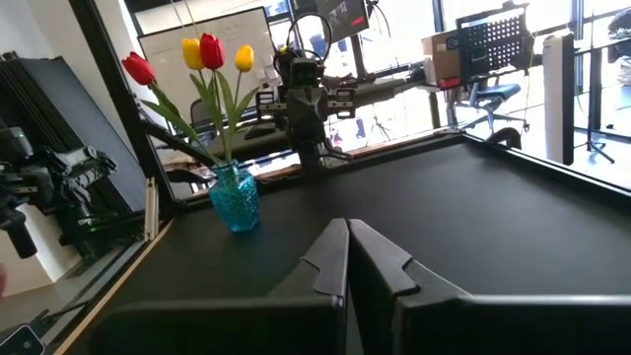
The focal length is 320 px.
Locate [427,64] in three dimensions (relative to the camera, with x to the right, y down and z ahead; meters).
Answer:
(0.825, -0.875, 2.475)

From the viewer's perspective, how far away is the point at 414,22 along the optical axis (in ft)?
11.75

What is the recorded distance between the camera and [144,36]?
3.11 metres

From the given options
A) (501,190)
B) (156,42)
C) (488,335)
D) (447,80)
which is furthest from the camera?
(156,42)

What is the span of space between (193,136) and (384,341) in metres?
0.55

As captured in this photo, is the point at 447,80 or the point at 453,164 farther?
the point at 447,80

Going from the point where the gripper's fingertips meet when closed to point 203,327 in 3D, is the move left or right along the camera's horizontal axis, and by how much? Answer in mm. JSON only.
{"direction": "left", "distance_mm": 23}

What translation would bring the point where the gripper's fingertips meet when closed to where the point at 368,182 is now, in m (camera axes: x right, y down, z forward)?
(0.089, -0.007, 0.567)

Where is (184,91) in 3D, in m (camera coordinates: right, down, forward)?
(-1.378, -0.873, 3.227)

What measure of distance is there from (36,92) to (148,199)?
2.74 meters

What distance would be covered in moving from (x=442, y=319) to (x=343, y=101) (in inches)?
22.75

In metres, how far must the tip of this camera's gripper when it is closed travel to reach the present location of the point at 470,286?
0.28

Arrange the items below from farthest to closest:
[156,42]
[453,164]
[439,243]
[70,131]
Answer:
[156,42] > [70,131] > [453,164] > [439,243]

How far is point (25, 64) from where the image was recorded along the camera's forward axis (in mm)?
2536

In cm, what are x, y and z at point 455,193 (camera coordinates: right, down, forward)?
(22.3, 2.7, 53.3)

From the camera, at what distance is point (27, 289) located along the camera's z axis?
8.667ft

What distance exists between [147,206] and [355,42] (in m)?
1.13

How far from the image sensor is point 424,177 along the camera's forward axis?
2.053ft

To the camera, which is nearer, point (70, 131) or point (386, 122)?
point (70, 131)

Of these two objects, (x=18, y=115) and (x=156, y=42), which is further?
(x=156, y=42)

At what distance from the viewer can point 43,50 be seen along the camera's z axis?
2967 millimetres

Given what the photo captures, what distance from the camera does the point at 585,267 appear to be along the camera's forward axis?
31.6cm

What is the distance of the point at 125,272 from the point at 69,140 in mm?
2824

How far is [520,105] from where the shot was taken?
11.319 ft

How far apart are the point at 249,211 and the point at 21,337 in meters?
0.33

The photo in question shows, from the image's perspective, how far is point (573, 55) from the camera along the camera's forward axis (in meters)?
2.10

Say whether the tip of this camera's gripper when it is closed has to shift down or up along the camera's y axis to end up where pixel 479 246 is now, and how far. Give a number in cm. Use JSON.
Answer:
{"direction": "down", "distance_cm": 6.5}
